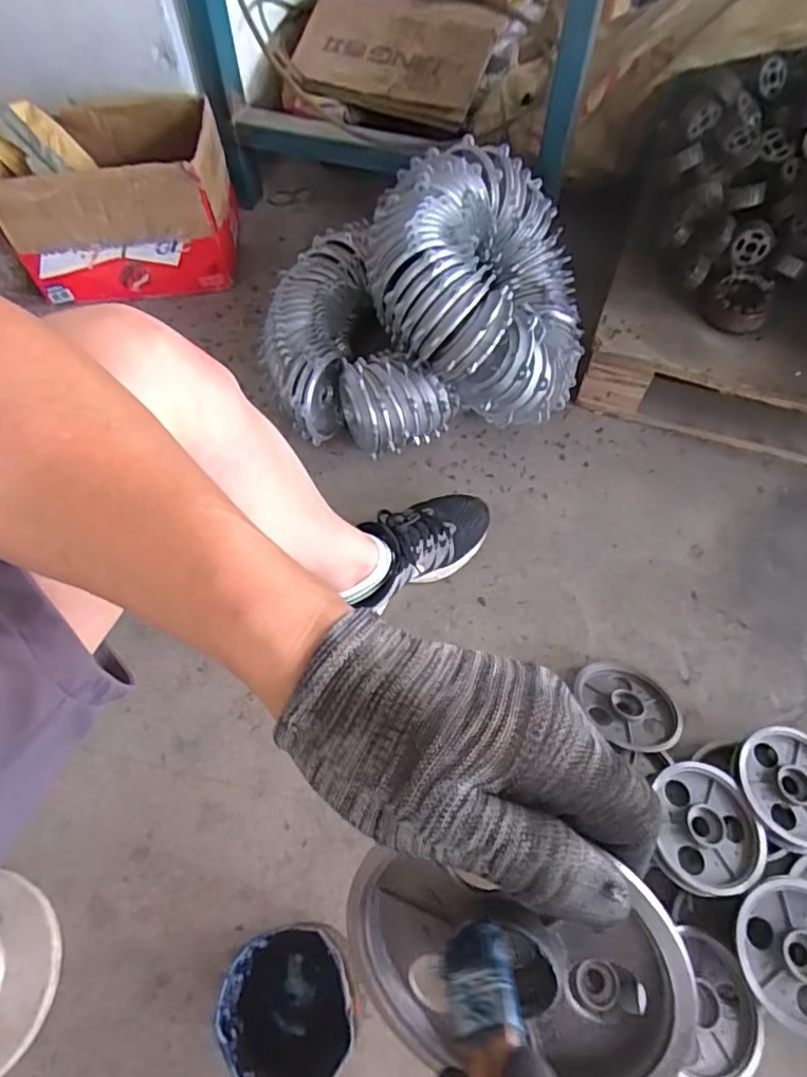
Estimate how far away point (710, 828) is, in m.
0.587
